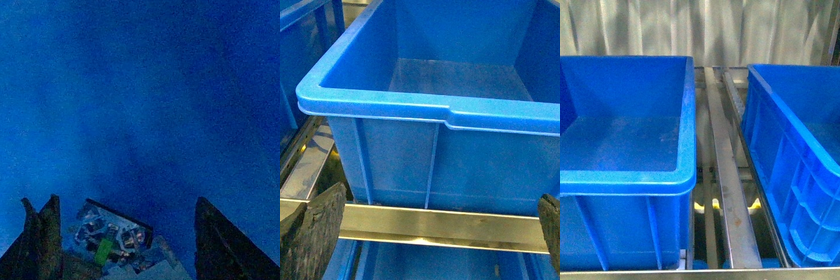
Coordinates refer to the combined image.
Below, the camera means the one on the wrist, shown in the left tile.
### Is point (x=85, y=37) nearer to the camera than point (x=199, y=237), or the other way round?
Point (x=199, y=237)

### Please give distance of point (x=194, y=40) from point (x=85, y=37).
60 mm

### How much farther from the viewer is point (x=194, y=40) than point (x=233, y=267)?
109 mm

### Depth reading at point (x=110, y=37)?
188 mm

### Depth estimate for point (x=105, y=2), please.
193 mm

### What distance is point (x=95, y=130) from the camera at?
174 mm

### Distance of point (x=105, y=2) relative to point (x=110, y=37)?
23 mm

